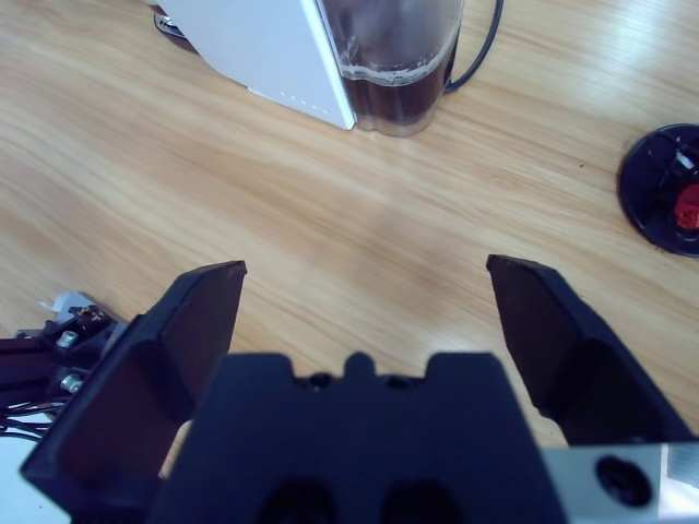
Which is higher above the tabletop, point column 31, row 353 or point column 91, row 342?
Point column 31, row 353
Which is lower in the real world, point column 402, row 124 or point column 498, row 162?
Point column 498, row 162
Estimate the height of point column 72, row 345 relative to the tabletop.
3.5 centimeters
